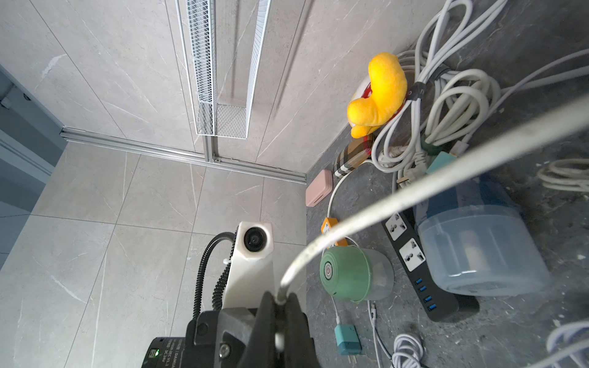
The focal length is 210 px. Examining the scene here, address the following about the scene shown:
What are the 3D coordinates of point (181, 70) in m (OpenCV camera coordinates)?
(-0.263, -0.274, 0.531)

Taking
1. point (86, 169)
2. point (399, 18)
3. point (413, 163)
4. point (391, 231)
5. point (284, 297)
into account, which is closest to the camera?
point (284, 297)

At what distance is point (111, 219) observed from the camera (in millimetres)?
714

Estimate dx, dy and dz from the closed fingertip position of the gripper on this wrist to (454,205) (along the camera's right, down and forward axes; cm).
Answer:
(17.2, -3.1, 11.3)

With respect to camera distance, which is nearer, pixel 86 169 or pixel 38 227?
pixel 38 227

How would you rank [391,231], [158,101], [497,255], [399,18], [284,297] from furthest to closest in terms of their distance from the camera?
[158,101]
[399,18]
[391,231]
[497,255]
[284,297]

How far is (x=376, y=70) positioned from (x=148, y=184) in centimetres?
82.8

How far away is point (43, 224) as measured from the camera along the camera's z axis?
2.161ft

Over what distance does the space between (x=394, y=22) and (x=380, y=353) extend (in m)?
0.585

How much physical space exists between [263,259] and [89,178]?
882mm

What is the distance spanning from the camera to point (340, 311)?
1.660 feet

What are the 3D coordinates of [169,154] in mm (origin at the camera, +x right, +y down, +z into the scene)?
(-461, -114, 833)

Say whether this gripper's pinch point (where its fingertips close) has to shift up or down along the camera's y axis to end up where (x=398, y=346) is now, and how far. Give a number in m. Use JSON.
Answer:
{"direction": "down", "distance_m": 0.180}

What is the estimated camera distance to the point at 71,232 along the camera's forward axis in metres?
0.672

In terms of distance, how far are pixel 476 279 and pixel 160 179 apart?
90.5cm

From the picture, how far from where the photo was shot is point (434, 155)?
30.2 cm

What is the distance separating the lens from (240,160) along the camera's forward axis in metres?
0.902

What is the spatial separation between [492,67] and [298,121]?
46.1 cm

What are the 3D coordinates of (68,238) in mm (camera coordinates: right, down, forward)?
(-693, 163, 664)

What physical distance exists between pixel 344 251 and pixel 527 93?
29.5 cm

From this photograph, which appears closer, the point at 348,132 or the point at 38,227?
the point at 348,132

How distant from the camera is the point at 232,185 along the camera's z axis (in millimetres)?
876

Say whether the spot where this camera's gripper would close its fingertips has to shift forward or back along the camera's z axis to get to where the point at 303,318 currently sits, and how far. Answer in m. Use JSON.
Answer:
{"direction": "back", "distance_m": 0.018}

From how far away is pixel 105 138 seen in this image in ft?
2.597

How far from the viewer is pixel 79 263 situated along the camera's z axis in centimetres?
64.8

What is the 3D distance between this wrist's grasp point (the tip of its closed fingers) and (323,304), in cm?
57.6

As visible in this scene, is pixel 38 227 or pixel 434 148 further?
pixel 38 227
